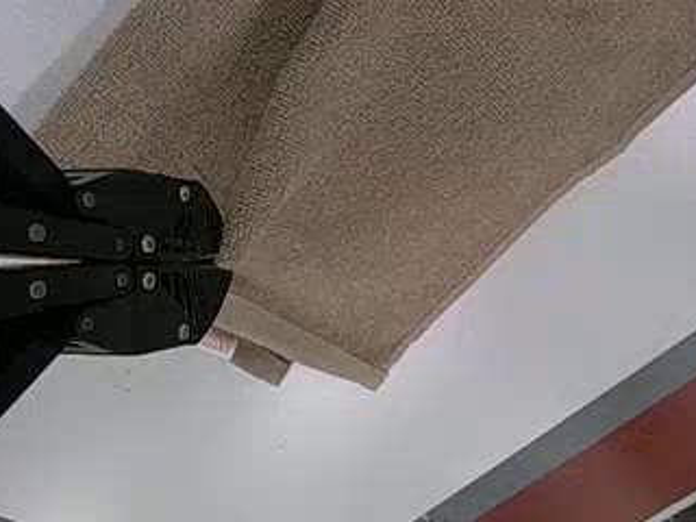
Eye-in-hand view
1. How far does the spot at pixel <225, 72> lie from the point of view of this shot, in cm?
20.8 cm
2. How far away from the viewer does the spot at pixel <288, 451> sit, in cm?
34.1 cm
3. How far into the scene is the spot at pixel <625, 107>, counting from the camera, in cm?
23.3 cm
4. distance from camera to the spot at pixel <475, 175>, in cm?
23.7 cm
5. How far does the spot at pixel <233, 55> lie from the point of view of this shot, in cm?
20.6 cm
